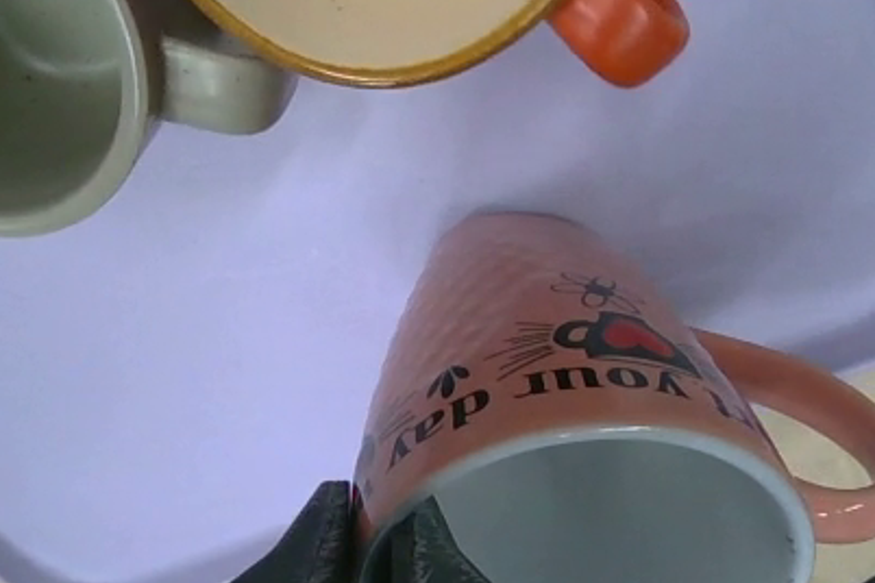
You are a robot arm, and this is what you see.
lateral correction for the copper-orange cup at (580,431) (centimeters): right: 2.7
